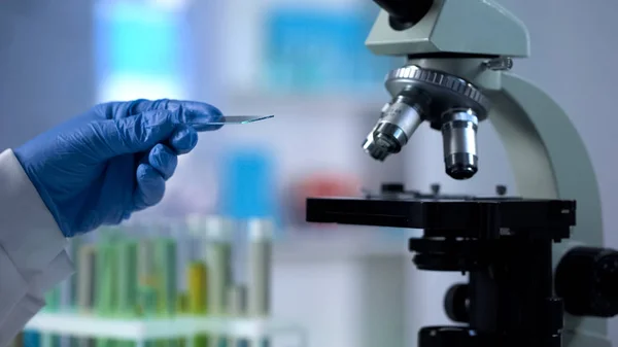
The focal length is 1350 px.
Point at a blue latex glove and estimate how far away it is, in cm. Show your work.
Pixel: (111, 160)
Edge pixels: (39, 193), (218, 110)
Size in the image = √((218 − 39)² + (193 − 110)²) = 197 px
Real size ≈ 13.9 cm
Distance from the camera = focal length × real size ÷ size in the image = 1350 × 13.9 ÷ 197 = 95.3 cm
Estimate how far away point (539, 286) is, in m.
0.88
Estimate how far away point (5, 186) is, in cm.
94.9
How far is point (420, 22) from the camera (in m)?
0.87
